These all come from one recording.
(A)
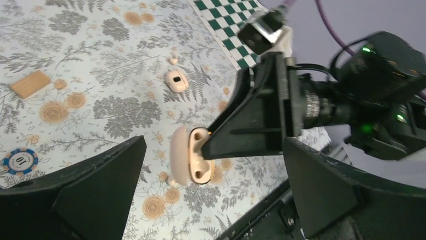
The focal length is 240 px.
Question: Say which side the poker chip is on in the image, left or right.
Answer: left

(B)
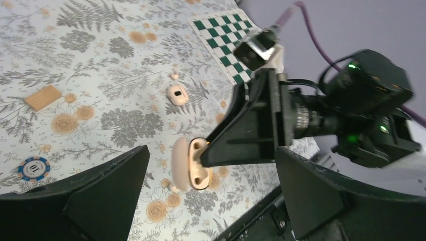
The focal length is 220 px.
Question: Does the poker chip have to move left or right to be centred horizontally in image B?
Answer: right

